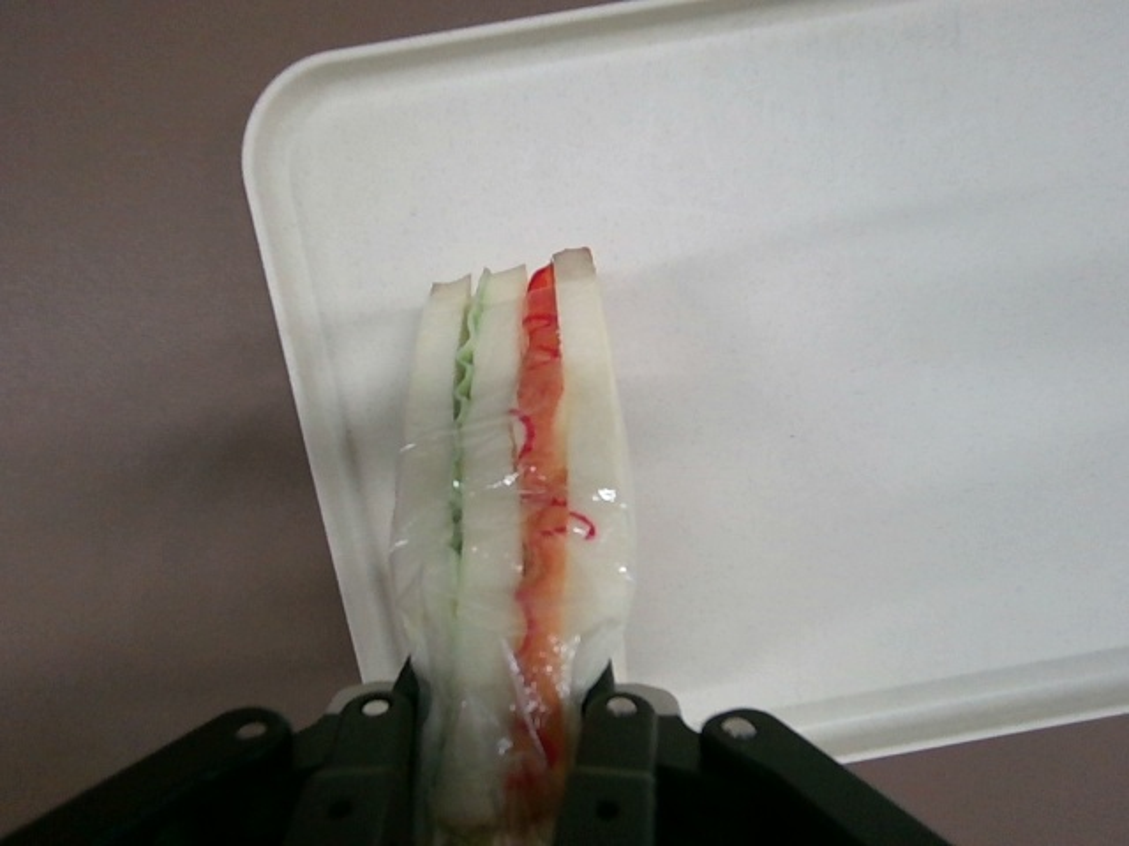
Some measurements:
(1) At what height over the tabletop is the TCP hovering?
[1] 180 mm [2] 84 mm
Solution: [2] 84 mm
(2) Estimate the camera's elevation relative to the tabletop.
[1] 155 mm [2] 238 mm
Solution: [2] 238 mm
